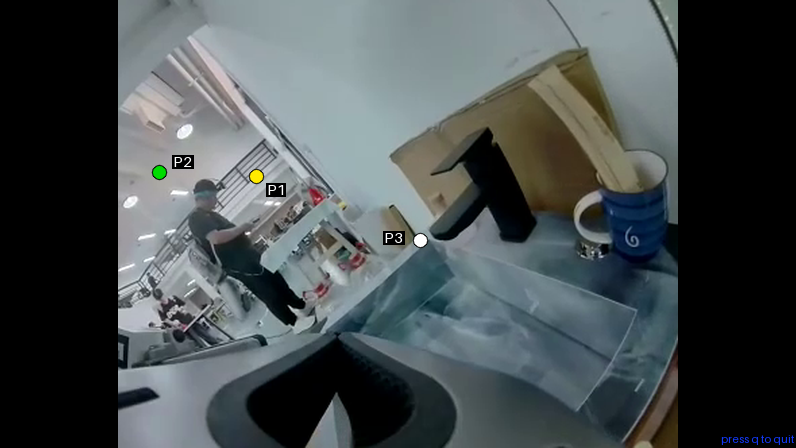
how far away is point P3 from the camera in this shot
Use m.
0.53 m.
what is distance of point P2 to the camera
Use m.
2.99 m.
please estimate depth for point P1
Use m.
5.13 m.
